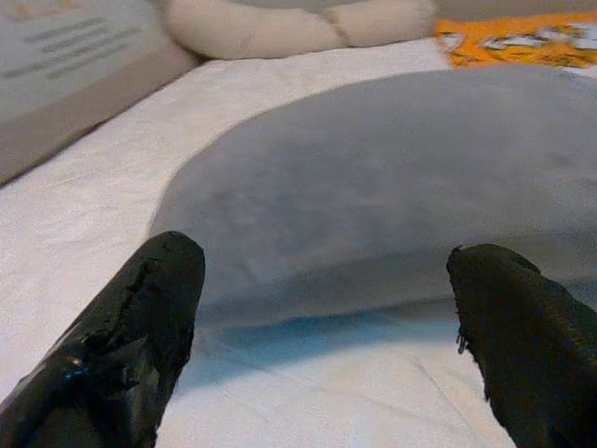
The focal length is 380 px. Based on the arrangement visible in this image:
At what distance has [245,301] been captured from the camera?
220 millimetres

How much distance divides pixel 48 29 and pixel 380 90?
2.299ft

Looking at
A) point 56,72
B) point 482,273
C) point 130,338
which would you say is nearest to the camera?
point 130,338

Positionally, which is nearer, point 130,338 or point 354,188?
point 130,338

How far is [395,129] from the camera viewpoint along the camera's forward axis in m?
0.242

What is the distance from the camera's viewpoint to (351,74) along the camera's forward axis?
0.824 meters

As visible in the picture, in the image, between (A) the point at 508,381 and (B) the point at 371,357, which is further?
(B) the point at 371,357

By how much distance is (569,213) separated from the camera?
0.207m

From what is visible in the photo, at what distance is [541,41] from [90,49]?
3.087 feet

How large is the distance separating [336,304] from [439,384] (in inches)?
3.32

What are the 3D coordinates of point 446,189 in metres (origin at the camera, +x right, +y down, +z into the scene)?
(0.083, -0.017, 0.213)

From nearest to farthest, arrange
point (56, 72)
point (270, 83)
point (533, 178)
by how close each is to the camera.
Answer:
point (533, 178), point (56, 72), point (270, 83)

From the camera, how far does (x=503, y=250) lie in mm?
91

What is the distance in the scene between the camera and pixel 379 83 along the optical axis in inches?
12.12

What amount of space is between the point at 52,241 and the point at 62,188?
141 millimetres

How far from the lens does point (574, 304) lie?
0.222 feet

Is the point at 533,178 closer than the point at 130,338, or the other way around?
the point at 130,338

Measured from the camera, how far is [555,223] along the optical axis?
20.7 cm

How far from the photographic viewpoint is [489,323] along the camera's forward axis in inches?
3.28

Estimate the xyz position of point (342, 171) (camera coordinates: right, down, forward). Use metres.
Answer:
(0.026, -0.030, 0.227)

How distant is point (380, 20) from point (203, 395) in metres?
1.003

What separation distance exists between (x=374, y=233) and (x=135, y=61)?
87.4cm

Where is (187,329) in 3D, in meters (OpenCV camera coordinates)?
(-0.024, 0.023, 0.082)
